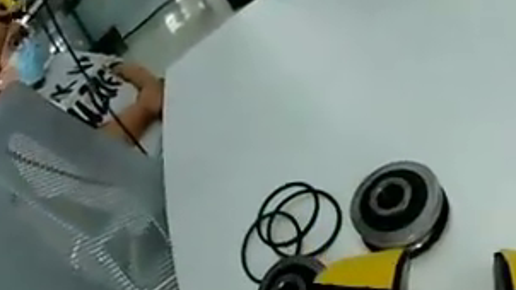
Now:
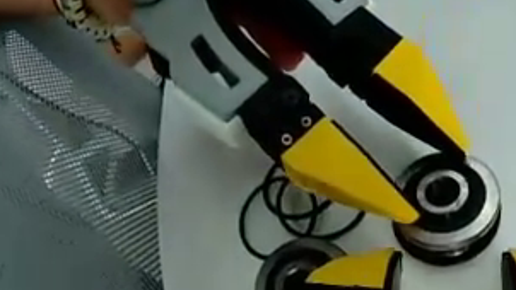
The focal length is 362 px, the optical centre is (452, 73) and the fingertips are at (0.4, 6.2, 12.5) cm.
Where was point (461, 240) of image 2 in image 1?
[412, 234]
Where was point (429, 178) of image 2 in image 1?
[379, 187]
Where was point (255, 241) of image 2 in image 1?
[254, 269]
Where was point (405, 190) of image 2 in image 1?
[361, 202]
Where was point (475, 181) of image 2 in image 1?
[417, 182]
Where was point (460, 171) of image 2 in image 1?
[404, 176]
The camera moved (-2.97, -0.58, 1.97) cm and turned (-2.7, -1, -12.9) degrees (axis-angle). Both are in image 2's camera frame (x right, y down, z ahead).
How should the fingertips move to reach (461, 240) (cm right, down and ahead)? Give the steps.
Match in image 1: (412, 234)
Lens distortion: too large to triangulate
Depth ≈ 11.5 cm
Right of the camera ≈ 0.3 cm
Down from the camera ≈ 5.8 cm
Offset = (right, down, depth) - fingertips = (0.3, 5.8, 11.5) - (0.4, 6.2, 12.5) = (-0.1, -0.4, -1.0) cm
Between the fingers? yes
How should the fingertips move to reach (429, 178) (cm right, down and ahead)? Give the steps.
Match in image 1: (379, 187)
Lens distortion: small
With the camera's turn undone = (379, 187) rotated by (2.7, 1, 12.9) degrees = (365, 150)
Parallax in x = 365 - 429 = -64 px
Pixels from centre = 365 - 452 = -87 px
Depth = (focal length × move right - pixels from centre × move ahead) / parallax = (362 × (-2.97) - (-87) × 1.97) / (-64) = (-1075.14 - (-171.39)) / (-64) = -903.75 / (-64) = 14.1 cm
Right of the camera ≈ -0.9 cm
Down from the camera ≈ 4.3 cm
Offset = (right, down, depth) - fingertips = (-0.9, 4.3, 14.1) - (0.4, 6.2, 12.5) = (-1.3, -1.9, 1.6) cm
Between the fingers? no
